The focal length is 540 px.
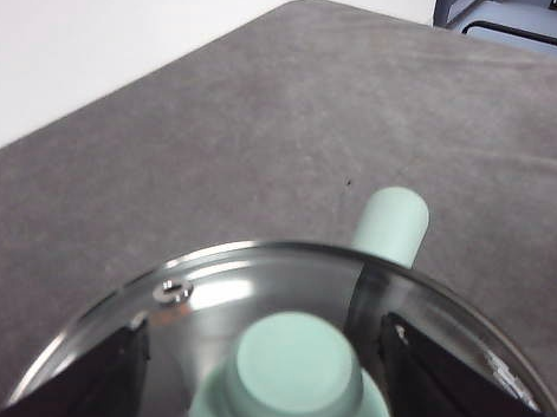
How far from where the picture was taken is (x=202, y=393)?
135 millimetres

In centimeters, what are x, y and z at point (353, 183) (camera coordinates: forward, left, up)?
(47.2, -6.5, 2.2)

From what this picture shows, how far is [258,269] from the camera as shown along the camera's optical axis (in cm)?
20.6

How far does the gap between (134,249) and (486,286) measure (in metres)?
0.258

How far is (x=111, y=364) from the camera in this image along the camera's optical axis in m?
0.098

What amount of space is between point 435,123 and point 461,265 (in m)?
0.199

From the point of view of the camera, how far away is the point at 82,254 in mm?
399

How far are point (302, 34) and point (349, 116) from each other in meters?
0.210

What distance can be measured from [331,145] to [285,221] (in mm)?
119

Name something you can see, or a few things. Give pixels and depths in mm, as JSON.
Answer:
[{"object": "mint knob", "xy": [287, 375], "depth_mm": 117}]

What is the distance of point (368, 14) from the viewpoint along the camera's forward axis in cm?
77.4

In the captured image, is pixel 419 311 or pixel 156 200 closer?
pixel 419 311

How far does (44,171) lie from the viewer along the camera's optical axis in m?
0.475

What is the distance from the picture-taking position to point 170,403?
0.174m

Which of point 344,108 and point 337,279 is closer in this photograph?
point 337,279

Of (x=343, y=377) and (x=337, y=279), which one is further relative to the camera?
(x=337, y=279)

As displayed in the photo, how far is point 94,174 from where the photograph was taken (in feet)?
1.553

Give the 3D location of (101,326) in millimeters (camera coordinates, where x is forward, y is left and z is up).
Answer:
(177, 59, -39)
